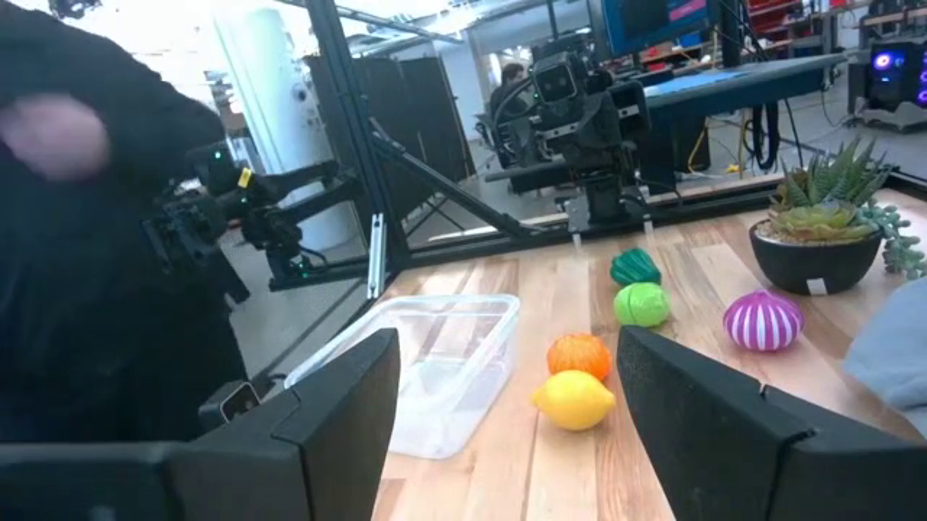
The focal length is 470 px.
### Taking the bright green toy veg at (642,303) as zero, is the gripper's sideways error toward the camera's left or right?
left

### If you pull the bright green toy veg toward the centre of the photo, on which side of it are you, left or right?
left

